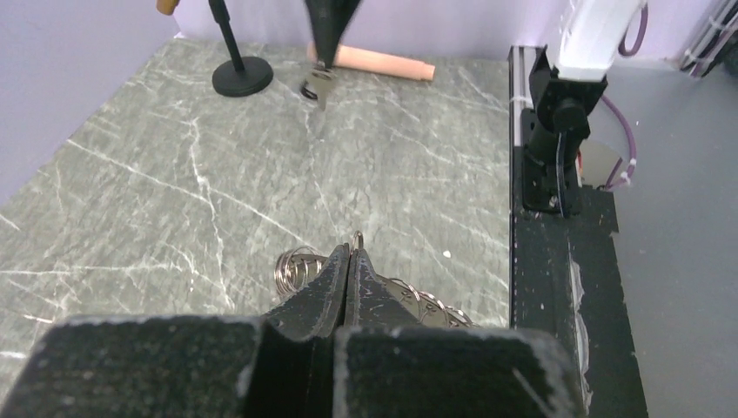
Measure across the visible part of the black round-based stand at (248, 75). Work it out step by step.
Physical size ≈ 10.8 cm
Edges: (213, 86), (271, 68)
Size in pixels = √((271 − 213)² + (86 − 68)²) = 61 px
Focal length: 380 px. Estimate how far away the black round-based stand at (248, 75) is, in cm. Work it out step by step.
Distance = focal length × physical size / size in pixels = 380 × 10.8 / 61 = 67.3 cm
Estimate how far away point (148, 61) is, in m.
0.750
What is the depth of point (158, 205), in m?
0.522
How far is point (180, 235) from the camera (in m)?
0.489
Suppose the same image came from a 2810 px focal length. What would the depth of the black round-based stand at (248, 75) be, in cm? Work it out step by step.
Distance = focal length × physical size / size in pixels = 2810 × 10.8 / 61 = 497.5 cm
